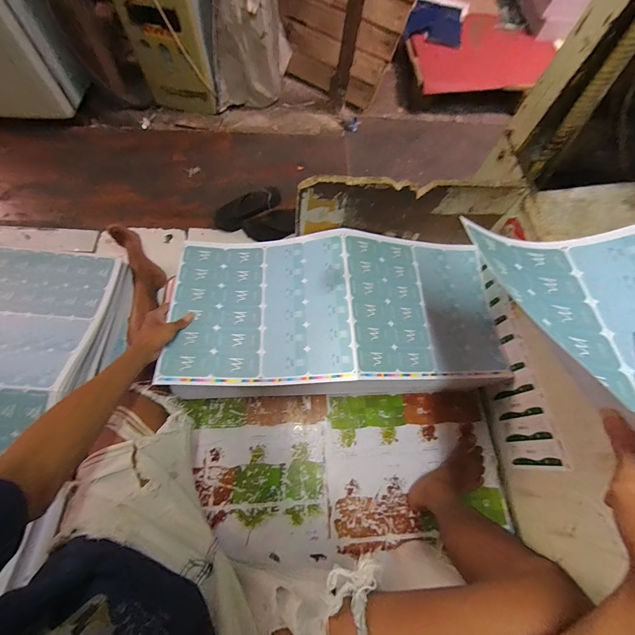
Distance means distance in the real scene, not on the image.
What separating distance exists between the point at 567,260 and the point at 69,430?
0.77m

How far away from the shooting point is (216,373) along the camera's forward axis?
59.9cm

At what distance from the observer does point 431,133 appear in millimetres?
1353

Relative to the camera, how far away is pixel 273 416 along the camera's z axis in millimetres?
753

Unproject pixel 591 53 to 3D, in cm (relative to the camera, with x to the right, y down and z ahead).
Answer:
(47.2, -45.5, 51.0)

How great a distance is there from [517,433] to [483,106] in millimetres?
1564

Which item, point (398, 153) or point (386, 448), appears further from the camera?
point (398, 153)

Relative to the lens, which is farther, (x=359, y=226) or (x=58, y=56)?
(x=58, y=56)

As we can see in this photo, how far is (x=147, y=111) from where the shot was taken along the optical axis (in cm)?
125.4

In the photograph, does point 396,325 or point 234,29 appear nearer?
point 396,325

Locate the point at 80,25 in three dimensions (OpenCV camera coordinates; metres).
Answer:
(-0.773, -0.954, 0.965)

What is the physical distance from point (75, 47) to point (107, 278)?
2.901 ft

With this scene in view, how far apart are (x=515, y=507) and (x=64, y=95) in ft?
6.29

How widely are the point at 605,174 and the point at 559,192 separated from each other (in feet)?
0.47

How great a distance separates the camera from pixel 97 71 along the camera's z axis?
1.08 meters

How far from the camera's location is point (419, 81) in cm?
131.4

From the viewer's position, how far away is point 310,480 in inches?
27.86

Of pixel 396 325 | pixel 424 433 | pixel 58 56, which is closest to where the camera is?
pixel 396 325

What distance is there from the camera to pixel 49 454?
1.115 feet

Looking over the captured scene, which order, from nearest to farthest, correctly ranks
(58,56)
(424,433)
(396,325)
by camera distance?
(396,325)
(424,433)
(58,56)

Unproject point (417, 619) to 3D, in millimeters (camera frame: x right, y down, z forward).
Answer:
(103, 311, 306)

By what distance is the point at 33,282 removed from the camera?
83.1cm

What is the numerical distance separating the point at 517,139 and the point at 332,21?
1.20 m
